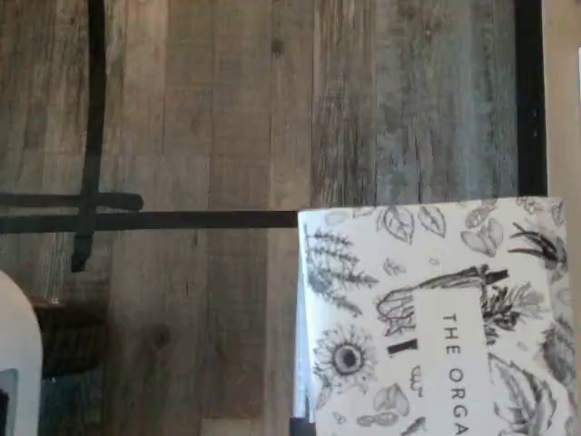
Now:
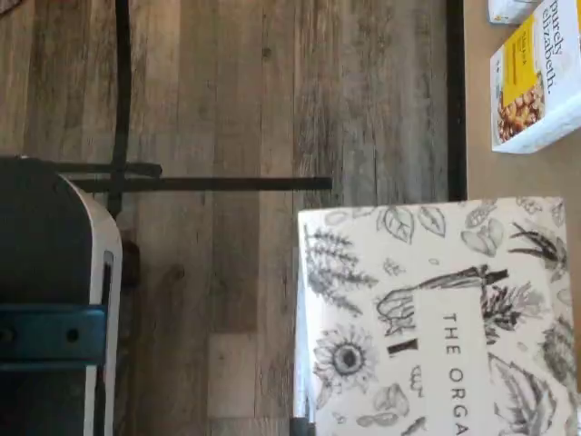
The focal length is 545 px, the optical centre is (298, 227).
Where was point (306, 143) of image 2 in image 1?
[328, 165]
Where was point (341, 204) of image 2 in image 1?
hidden
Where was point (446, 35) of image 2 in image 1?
[514, 18]
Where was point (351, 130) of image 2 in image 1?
[388, 146]
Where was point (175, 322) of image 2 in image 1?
[158, 401]
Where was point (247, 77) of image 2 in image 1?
[252, 80]
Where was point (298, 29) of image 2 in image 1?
[318, 15]
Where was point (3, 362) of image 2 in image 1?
out of view
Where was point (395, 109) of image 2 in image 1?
[446, 117]
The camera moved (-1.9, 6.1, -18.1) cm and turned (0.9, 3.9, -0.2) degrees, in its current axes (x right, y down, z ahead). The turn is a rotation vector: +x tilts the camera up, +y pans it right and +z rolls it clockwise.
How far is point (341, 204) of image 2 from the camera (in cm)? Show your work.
Same point in image 1: hidden, so can't triangulate
Depth ≈ 77.6 cm
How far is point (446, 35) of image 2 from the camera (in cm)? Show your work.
Same point in image 1: (514, 18)
Lens distortion: small
Without the rotation = (514, 18) rotated by (-0.9, -3.9, 0.2) degrees = (472, 33)
Shift in x = 472 - 446 = 26 px
Pixels from centre = 472 - 298 = 174 px
Depth = (focal length * move right - pixels from centre * move ahead) / shift = (545 * (-1.9) - 174 * (-18.1)) / 26 = (-1035.5 - (-3149.4)) / 26 = 2113.9 / 26 = 81.3 cm
